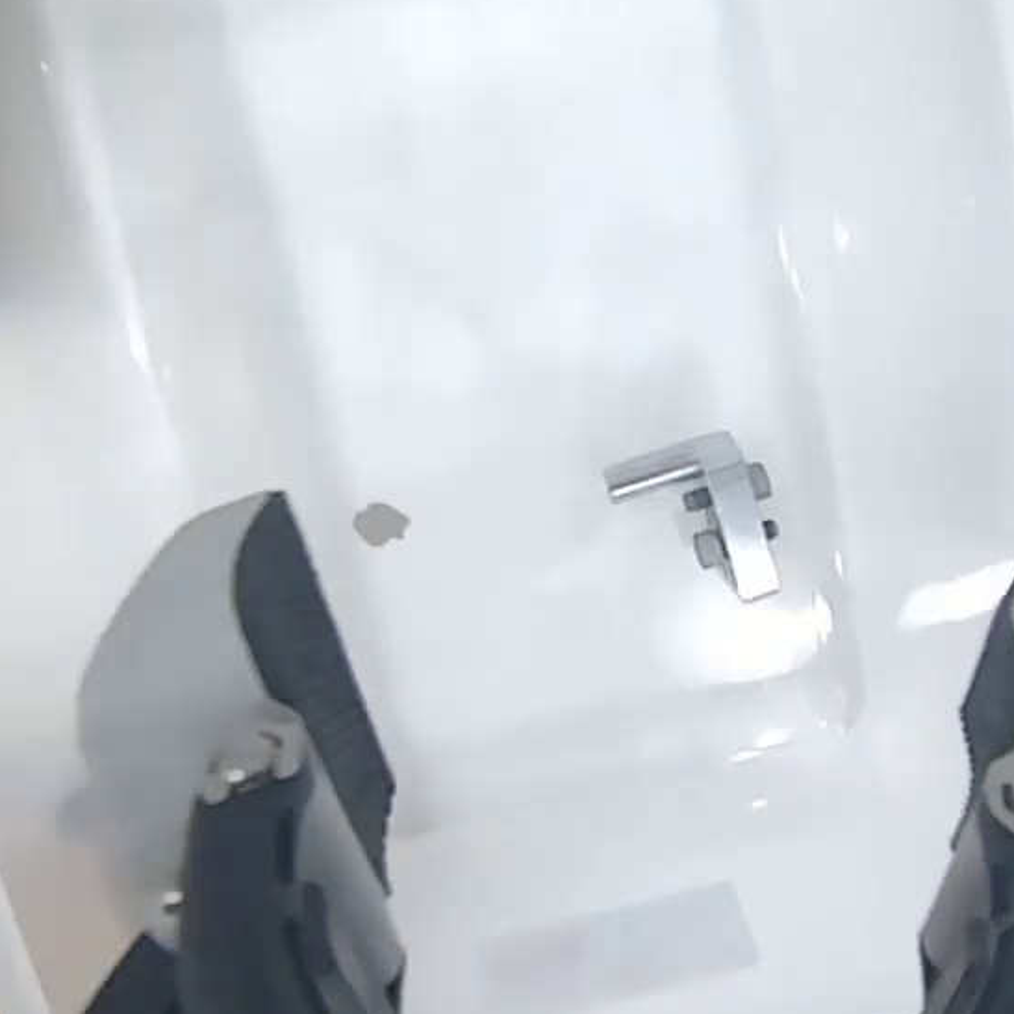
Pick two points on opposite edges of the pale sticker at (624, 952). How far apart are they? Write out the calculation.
Real size ≈ 7.9 cm
Edges: (488, 987), (745, 923)
Size in pixels = √((745 - 488)² + (987 - 923)²) = 265 px
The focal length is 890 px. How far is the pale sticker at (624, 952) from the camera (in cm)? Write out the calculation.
Depth = focal length · real size / size in pixels = 890 · 7.9 / 265 = 26.5 cm
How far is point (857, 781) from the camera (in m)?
0.26
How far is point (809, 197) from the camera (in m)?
0.23
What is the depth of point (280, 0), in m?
0.21
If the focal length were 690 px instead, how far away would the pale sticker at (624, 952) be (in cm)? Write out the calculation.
Depth = focal length · real size / size in pixels = 690 · 7.9 / 265 = 20.6 cm
